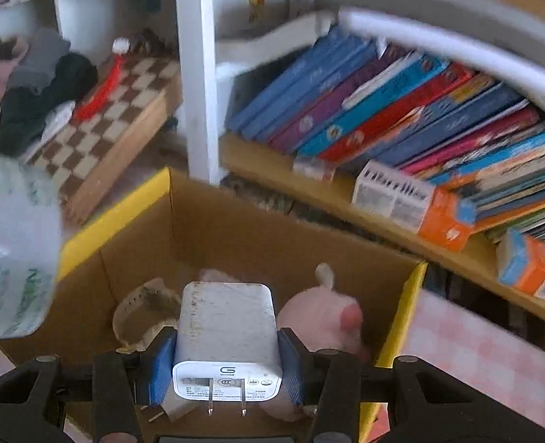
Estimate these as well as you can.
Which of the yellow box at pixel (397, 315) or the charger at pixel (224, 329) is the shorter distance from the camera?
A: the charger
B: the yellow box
A
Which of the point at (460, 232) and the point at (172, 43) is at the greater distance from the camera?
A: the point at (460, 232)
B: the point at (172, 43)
B
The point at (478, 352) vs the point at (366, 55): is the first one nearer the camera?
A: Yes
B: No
A
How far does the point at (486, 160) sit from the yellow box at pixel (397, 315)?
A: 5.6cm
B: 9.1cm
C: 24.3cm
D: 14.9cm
C
